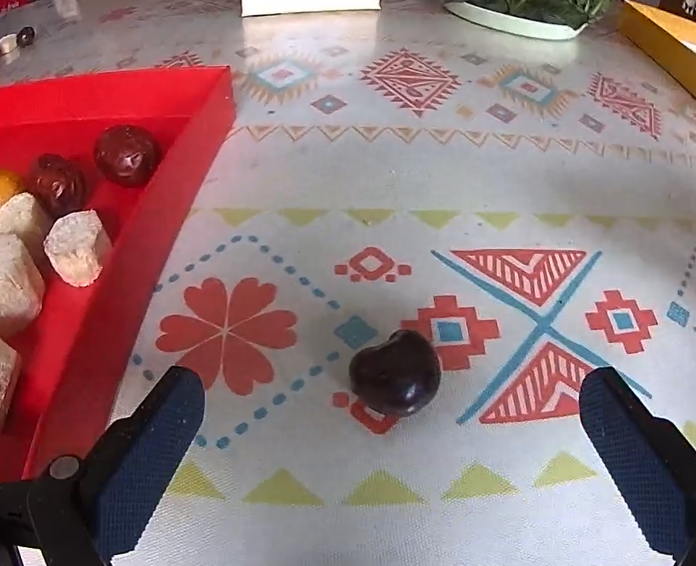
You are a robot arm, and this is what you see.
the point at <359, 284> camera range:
0.179 meters
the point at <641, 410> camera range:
0.078 meters
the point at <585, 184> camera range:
0.222 meters
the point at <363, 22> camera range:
0.366 meters
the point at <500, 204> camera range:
0.209 meters
